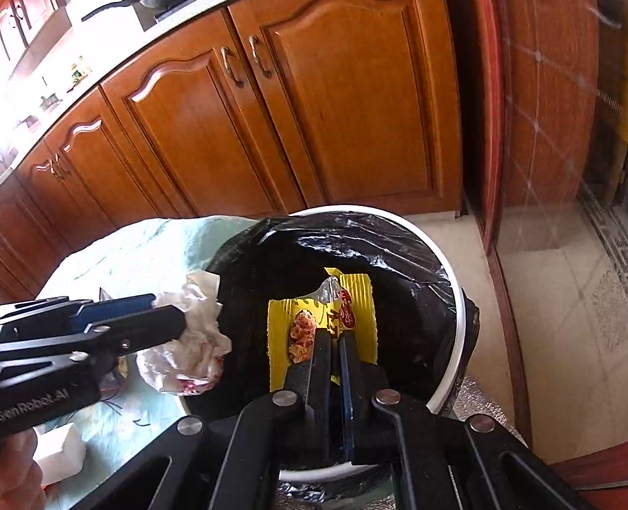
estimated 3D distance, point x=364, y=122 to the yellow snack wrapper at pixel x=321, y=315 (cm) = 65.1
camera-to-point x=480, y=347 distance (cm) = 60.0
